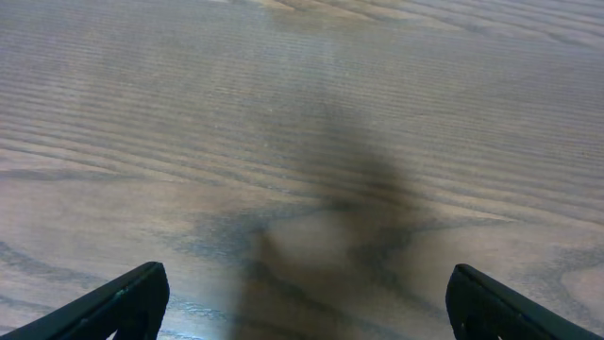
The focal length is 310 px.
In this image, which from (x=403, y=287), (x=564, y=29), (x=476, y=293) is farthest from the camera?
(x=564, y=29)

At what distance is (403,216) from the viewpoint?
0.661 ft

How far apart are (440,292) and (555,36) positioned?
0.879 feet

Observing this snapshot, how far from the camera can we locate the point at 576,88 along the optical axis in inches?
10.06

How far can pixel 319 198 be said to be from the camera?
204 millimetres

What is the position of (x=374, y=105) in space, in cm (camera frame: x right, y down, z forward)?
(5.4, -5.1, 23.9)

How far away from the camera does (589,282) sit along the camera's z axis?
18.8 centimetres

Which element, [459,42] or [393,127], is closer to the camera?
[393,127]

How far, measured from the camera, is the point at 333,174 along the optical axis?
21.2 centimetres

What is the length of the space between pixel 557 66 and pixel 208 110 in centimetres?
29.9

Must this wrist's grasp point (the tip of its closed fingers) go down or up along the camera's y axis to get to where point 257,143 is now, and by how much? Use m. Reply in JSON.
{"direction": "up", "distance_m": 0.053}

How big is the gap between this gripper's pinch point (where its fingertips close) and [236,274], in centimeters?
10.0

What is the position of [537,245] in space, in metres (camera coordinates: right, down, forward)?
(0.151, 0.048, 0.197)

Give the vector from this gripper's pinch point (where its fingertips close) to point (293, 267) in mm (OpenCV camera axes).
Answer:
(-6, 25, 90)

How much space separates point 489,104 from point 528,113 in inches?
1.21

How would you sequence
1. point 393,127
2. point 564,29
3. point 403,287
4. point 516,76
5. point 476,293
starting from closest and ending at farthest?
point 476,293 → point 403,287 → point 393,127 → point 516,76 → point 564,29

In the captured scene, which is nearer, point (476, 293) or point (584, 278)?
point (476, 293)

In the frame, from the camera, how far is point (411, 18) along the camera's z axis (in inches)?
11.15

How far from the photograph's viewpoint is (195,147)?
0.216 metres

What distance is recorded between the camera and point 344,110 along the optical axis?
235 mm

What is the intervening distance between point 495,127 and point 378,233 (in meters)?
0.130

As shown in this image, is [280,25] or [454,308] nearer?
[454,308]

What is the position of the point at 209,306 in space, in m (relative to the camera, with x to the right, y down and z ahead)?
(-0.055, 0.078, 0.174)

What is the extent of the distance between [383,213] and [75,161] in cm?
21.2

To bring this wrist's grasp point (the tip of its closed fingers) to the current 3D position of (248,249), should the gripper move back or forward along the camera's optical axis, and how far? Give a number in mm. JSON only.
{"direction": "forward", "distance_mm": 93}

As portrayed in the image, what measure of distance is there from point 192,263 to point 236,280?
1.12 inches

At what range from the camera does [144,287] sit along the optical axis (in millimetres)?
84
